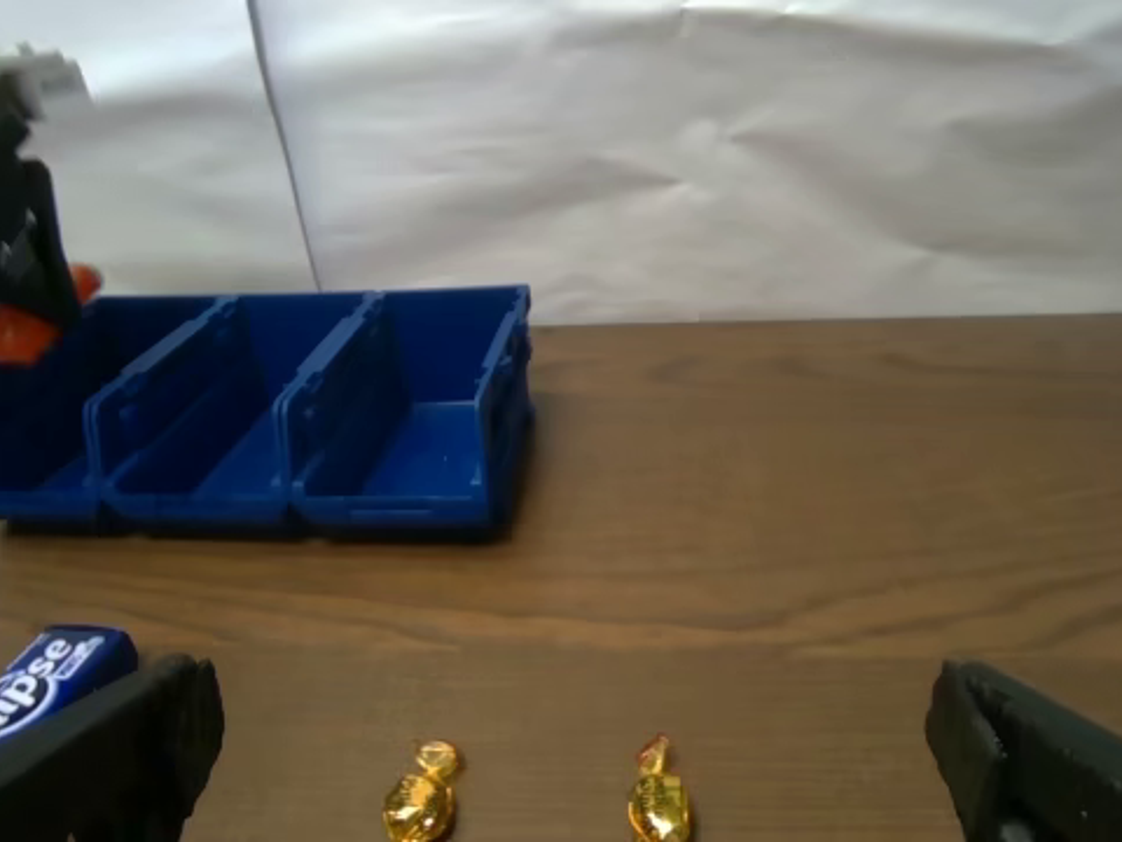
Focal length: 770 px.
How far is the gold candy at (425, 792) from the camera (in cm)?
26.9
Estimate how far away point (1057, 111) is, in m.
0.496
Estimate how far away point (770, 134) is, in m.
0.516
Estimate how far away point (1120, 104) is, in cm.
49.2
